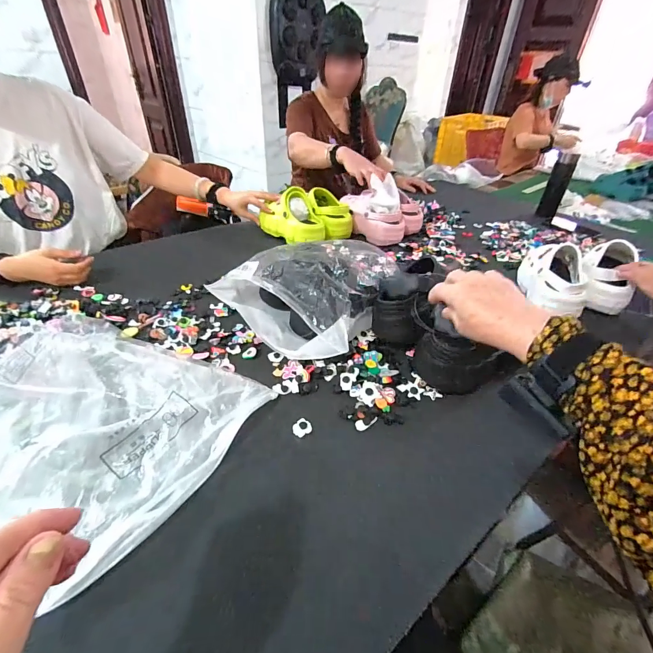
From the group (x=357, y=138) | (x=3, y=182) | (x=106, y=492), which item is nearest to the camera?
(x=106, y=492)

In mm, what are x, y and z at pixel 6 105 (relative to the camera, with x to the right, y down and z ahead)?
(-727, -502, 777)

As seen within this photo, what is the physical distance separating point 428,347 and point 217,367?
0.345 metres

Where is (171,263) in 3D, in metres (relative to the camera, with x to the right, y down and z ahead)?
(-0.362, -0.148, 0.797)

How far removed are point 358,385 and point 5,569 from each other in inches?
16.94

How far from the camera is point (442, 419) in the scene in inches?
19.52

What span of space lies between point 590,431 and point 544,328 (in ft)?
0.300

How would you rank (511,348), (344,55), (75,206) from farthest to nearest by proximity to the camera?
(344,55) > (75,206) > (511,348)

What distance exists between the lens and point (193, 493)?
1.304 feet

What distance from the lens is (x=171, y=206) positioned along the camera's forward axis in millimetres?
1706

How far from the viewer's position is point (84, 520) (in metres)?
0.357

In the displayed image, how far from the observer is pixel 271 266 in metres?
0.621

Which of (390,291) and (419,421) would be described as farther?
(390,291)

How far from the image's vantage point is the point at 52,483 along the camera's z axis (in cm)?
38.9

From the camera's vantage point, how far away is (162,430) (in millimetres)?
460

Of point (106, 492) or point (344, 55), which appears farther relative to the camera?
point (344, 55)

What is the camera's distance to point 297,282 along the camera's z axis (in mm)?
601

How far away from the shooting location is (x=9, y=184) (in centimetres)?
80.0

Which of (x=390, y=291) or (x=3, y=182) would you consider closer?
(x=390, y=291)

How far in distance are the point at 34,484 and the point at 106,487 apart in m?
0.073

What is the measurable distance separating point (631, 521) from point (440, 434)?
238mm

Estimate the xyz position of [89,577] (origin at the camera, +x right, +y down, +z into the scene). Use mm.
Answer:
(-222, 234, 320)

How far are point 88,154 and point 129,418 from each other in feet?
2.667
